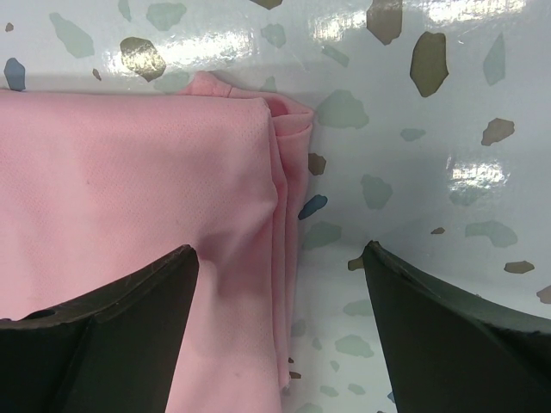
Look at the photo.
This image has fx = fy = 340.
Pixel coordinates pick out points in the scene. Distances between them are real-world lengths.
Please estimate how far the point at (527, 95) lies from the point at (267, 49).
Around 9.2 centimeters, point to point.
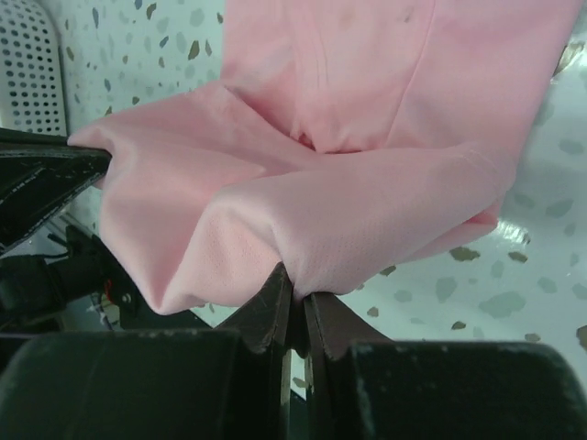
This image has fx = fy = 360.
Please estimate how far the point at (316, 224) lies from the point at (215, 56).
Around 26.1 centimeters, point to point.
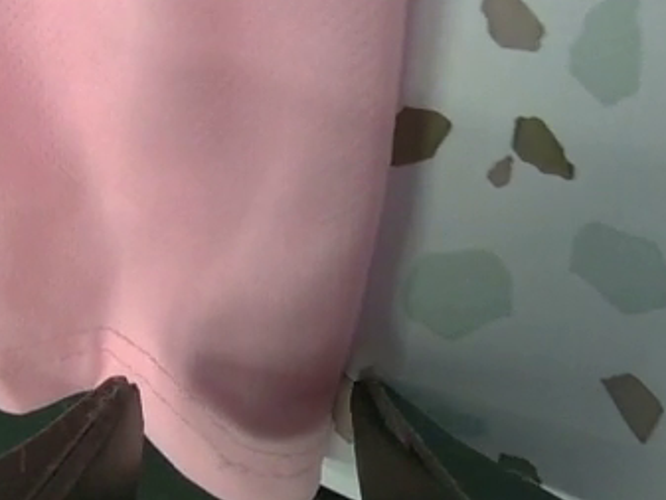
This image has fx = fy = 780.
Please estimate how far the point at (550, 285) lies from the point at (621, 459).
Around 3.4 centimeters, point to point.
